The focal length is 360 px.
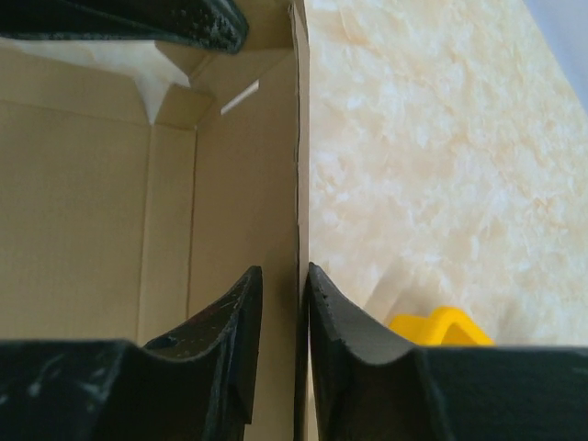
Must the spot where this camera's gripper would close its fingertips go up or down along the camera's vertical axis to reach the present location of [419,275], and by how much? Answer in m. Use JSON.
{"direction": "down", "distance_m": 0.028}

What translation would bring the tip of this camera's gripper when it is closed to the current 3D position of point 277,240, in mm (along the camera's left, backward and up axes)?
(3, -5, 13)

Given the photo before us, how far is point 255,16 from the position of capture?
0.147 m

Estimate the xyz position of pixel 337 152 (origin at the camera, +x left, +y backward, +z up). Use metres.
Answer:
(-0.036, -0.299, 0.059)

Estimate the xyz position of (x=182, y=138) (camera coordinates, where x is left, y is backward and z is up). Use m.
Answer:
(0.074, -0.237, 0.056)

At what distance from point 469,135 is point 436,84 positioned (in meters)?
0.066

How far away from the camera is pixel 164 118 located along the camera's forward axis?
0.231m

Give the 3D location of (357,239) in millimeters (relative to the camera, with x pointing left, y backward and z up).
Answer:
(-54, -305, -13)

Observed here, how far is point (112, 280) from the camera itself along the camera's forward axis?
8.45 inches

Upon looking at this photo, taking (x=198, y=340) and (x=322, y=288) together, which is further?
(x=322, y=288)

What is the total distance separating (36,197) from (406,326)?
0.274 metres

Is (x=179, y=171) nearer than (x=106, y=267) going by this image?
No

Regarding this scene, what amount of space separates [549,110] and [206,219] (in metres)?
0.459

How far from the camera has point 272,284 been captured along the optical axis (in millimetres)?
154

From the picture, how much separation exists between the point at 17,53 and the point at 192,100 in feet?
0.316

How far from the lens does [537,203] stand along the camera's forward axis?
1.396 feet

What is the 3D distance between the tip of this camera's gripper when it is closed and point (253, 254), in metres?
0.028

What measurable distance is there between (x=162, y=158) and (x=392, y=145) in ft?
0.660

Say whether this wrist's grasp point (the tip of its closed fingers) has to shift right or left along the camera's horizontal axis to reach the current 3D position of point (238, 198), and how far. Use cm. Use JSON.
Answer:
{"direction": "left", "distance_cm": 2.5}

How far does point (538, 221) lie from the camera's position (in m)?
0.426

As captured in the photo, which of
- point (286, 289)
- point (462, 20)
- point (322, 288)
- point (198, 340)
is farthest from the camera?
point (462, 20)

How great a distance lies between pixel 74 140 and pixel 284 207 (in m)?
0.144

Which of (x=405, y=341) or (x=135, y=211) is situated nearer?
(x=405, y=341)

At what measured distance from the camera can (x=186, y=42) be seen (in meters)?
0.129

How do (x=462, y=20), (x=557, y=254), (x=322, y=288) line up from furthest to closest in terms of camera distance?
(x=557, y=254) > (x=462, y=20) > (x=322, y=288)

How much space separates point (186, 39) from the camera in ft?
0.416

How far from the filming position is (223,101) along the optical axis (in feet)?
0.669
